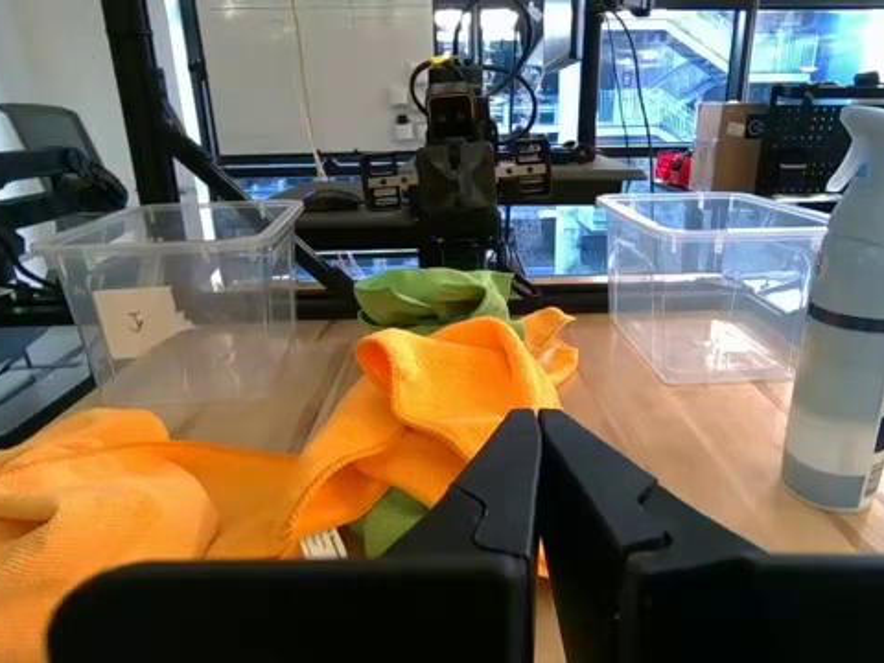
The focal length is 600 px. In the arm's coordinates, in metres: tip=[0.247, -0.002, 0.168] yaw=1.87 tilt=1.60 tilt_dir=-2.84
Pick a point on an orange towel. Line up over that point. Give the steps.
Orange towel: pixel (100, 498)
Where the gripper would land: below the image
Gap right in the image ≈ -0.204 m
Gap up in the image ≈ 0.156 m
Image right, in the arm's axes = (cos(yaw), sin(yaw)) = (cos(1.87), sin(1.87)) = (-0.295, 0.956)
Image up, in the arm's axes = (-sin(yaw), cos(yaw)) = (-0.956, -0.295)
Move = gap right × image right + gap up × image up = -0.204 × (-0.295, 0.956) + 0.156 × (-0.956, -0.295) = (-0.089, -0.241) m
Target = tip + move = (0.247, -0.002) + (-0.089, -0.241) = (0.158, -0.243) m
Length of the move = √((-0.089)² + (-0.241)²) = 0.257 m
Already lined up (within 0.02 m)? 0.257 ≥ 0.02, so no
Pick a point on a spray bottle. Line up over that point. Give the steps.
Spray bottle: pixel (873, 266)
Where the gripper would land: below the image
Gap right in the image ≈ 0.203 m
Gap up in the image ≈ 0.228 m
Image right, in the arm's axes = (cos(yaw), sin(yaw)) = (cos(1.87), sin(1.87)) = (-0.295, 0.956)
Image up, in the arm's axes = (-sin(yaw), cos(yaw)) = (-0.956, -0.295)
Move = gap right × image right + gap up × image up = 0.203 × (-0.295, 0.956) + 0.228 × (-0.956, -0.295) = (-0.278, 0.127) m
Target = tip + move = (0.247, -0.002) + (-0.278, 0.127) = (-0.031, 0.125) m
Length of the move = √((-0.278)² + 0.127²) = 0.306 m
Already lined up (within 0.02 m)? 0.306 ≥ 0.02, so no
